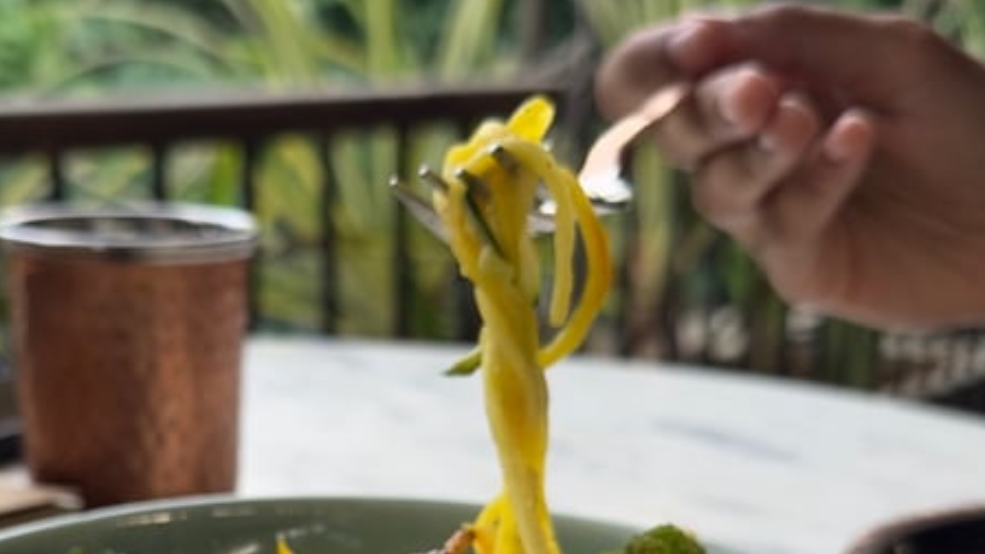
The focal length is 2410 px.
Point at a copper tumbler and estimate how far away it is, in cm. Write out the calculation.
Position in the image: (128, 344)
Edges: (119, 203), (139, 497)
Apparent size = √((139 - 119)² + (497 - 203)²) = 295 px
Real size ≈ 9.1 cm
Distance = focal length · real size / apparent size = 2410 · 9.1 / 295 = 74.3 cm
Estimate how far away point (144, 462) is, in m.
0.751
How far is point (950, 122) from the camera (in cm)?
89.1
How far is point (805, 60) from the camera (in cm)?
87.6
